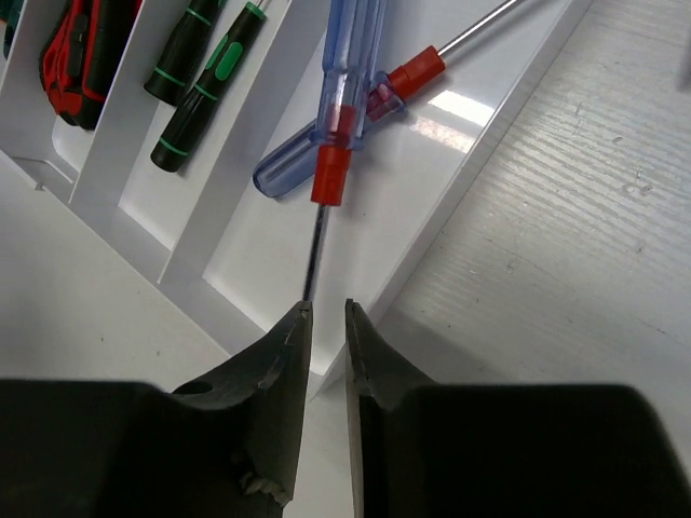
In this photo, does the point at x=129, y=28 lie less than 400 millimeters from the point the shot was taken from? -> yes
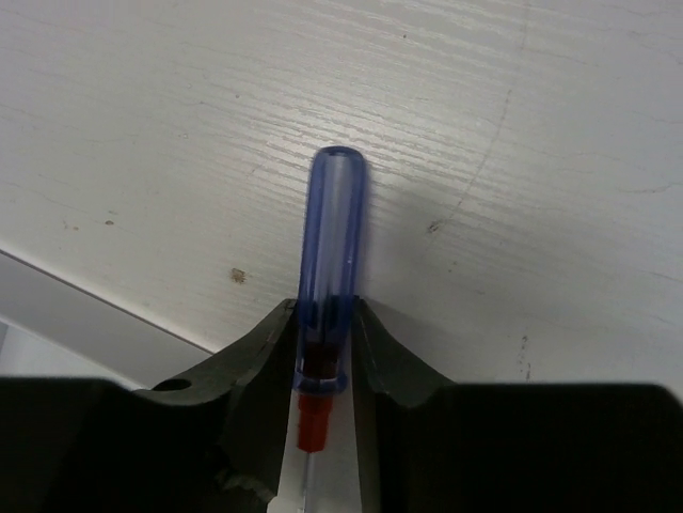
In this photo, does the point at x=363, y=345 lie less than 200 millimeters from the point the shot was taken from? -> yes
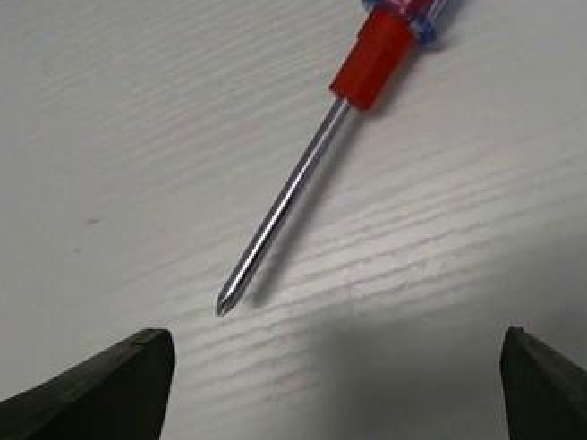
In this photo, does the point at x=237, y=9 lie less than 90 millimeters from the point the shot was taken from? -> no
